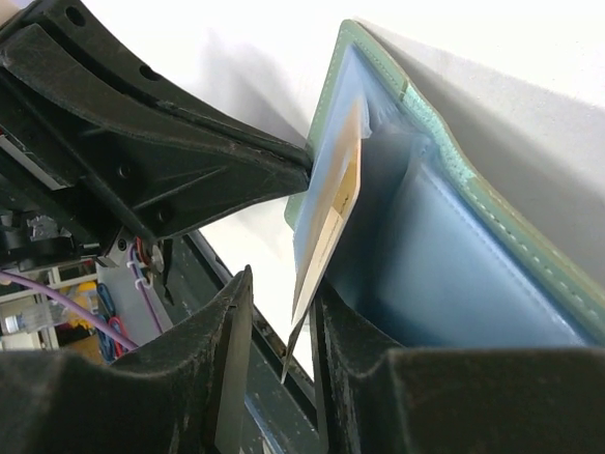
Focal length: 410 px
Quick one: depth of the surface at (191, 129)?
Maybe 16.5 centimeters.
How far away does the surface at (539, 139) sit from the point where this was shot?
Maybe 11.1 centimeters.
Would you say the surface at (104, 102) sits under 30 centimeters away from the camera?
Yes.
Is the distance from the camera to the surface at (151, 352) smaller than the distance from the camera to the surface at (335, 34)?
Yes.
